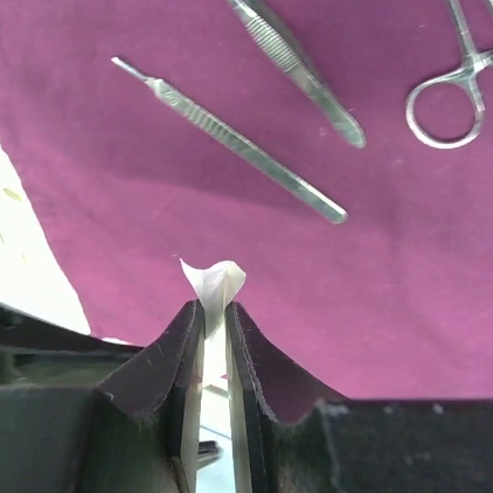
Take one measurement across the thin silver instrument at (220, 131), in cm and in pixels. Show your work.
Real span ≈ 12.5 cm
Opposite edges: (116, 57), (344, 220)
Span in the image = √((344 − 116)² + (220 − 57)²) = 280 px
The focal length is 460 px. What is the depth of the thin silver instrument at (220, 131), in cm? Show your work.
Distance = focal length × real span / span in the image = 460 × 12.5 / 280 = 20.5 cm
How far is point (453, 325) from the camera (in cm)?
23.1
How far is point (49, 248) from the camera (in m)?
0.341
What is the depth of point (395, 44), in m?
0.152
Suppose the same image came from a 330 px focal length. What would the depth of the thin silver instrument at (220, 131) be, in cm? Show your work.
Distance = focal length × real span / span in the image = 330 × 12.5 / 280 = 14.7 cm
